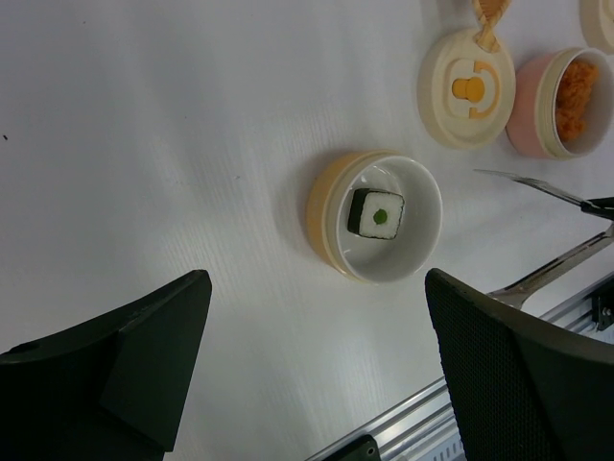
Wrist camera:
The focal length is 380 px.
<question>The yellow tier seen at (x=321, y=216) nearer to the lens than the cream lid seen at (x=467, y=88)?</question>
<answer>Yes.</answer>
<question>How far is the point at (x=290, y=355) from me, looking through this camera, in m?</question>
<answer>Looks like 0.356 m.</answer>
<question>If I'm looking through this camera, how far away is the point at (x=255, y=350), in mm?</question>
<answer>About 339 mm from the camera.</answer>
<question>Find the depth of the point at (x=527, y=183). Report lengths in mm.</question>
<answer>The point at (x=527, y=183) sits about 454 mm away.</answer>
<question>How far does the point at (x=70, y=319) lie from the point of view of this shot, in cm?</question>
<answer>About 27.0 cm from the camera.</answer>
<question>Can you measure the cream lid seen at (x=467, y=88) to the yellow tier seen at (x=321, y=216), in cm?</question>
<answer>Around 20.4 cm, point to point.</answer>
